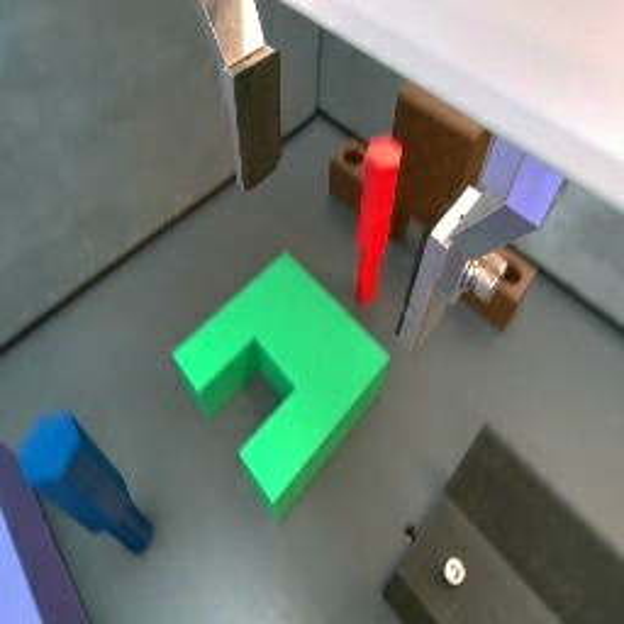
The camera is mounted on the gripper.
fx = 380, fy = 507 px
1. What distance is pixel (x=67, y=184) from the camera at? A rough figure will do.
29 centimeters.
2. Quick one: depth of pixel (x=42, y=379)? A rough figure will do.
27 centimeters.
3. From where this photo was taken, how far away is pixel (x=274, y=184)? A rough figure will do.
37 centimeters.
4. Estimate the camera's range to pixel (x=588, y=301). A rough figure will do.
29 centimeters.
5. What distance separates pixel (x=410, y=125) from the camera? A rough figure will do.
27 centimeters.
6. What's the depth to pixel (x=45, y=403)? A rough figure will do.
26 centimeters.
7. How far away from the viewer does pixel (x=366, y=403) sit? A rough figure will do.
25 centimeters.
